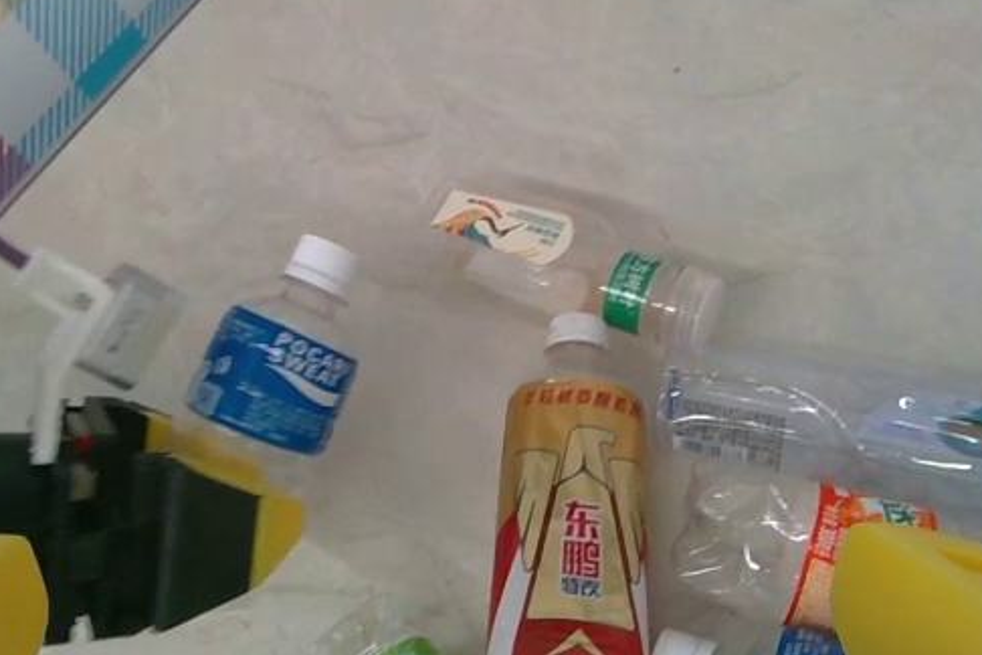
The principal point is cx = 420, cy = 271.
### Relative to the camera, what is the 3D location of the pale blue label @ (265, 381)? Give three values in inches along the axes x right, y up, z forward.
(-2.4, -1.7, 12.5)

